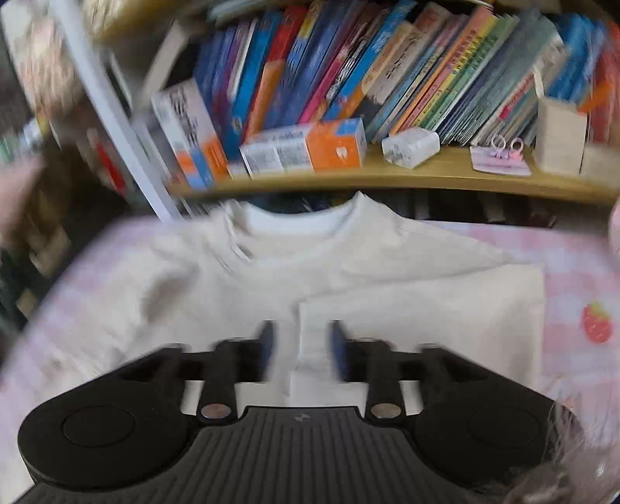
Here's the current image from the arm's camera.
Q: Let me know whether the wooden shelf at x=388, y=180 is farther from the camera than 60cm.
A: No
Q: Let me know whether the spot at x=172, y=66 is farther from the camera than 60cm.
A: No
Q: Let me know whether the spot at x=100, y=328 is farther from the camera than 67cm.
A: No
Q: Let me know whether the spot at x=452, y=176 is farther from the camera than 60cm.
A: No
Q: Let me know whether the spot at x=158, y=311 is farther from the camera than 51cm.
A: No
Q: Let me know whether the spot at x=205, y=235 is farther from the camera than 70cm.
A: No
